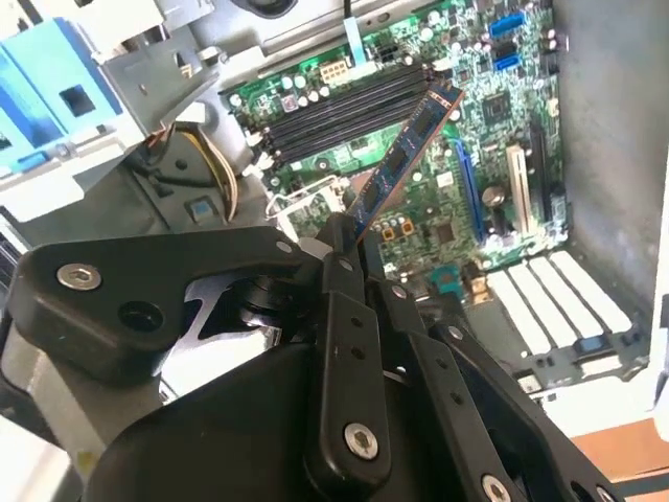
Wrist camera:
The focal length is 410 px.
The camera is separated from point (582, 142) by 32 centimeters.
The camera is separated from point (658, 202) by 25 centimeters.
The camera is separated from point (437, 378) by 8 centimeters.
The camera is separated from point (222, 309) by 10 centimeters.
